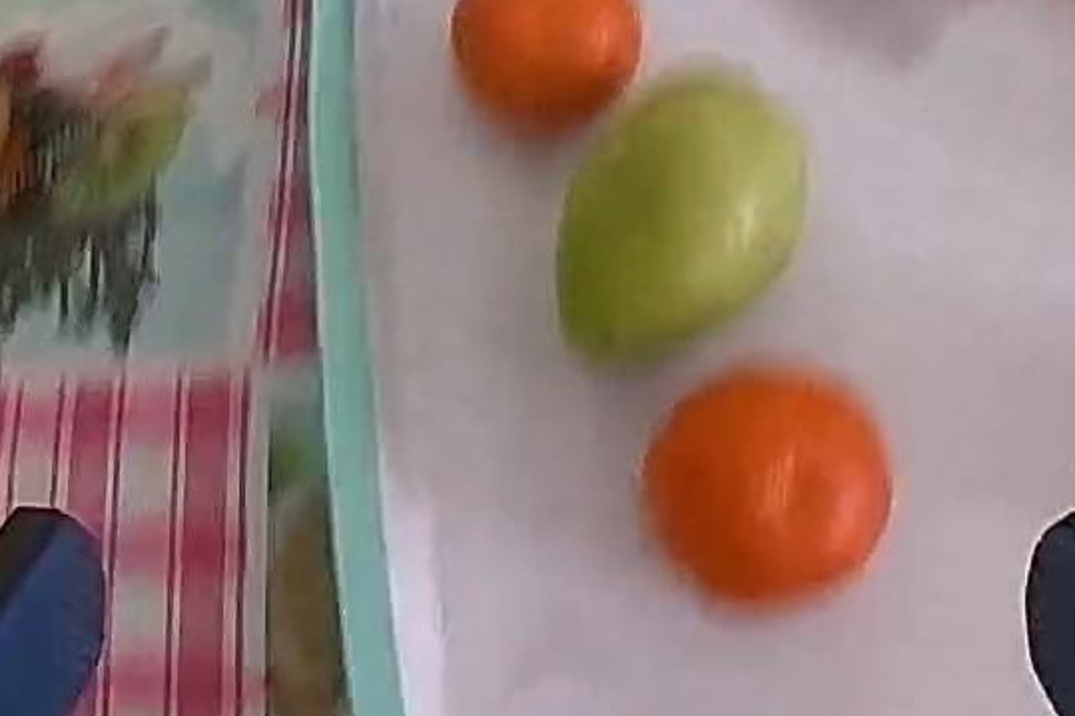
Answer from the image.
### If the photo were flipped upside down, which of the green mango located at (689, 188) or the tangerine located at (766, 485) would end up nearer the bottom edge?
the green mango

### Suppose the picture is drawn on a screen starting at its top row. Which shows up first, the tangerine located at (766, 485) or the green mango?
the green mango

